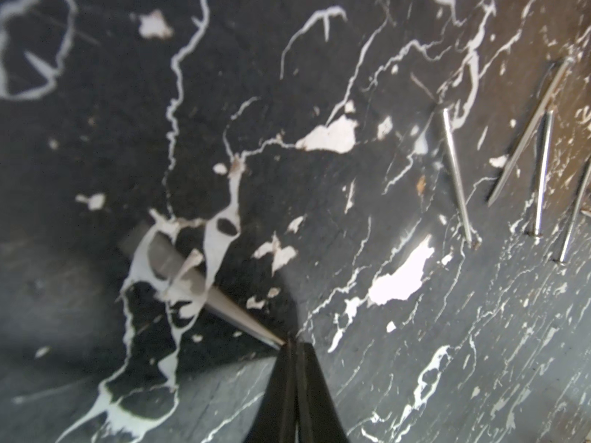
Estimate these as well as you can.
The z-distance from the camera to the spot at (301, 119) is 7.3 cm.
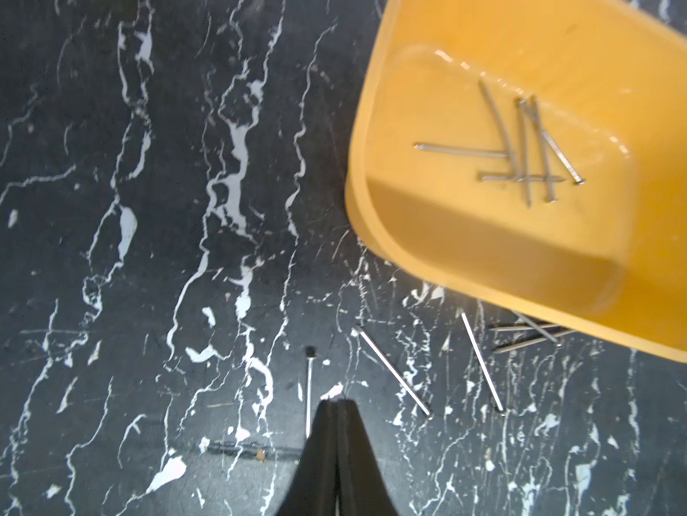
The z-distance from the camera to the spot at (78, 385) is 15.1 cm.
